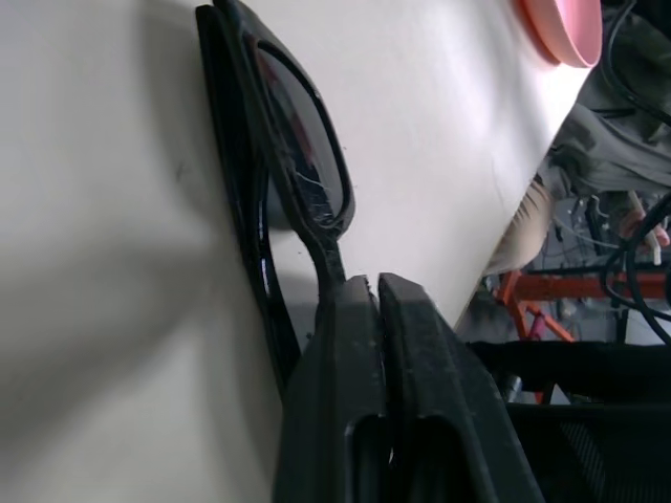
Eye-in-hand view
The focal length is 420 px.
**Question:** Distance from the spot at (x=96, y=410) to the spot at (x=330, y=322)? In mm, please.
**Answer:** Looks like 55 millimetres.

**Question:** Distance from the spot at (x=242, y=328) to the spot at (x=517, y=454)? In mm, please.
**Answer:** Looks like 78 millimetres.

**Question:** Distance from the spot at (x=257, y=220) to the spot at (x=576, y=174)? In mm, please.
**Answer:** Looks like 1024 millimetres.

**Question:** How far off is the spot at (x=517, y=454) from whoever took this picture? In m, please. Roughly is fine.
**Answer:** About 0.05 metres.

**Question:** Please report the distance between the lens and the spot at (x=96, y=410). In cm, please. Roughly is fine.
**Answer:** Roughly 9 centimetres.

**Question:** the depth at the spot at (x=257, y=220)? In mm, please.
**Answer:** I'd say 118 millimetres.

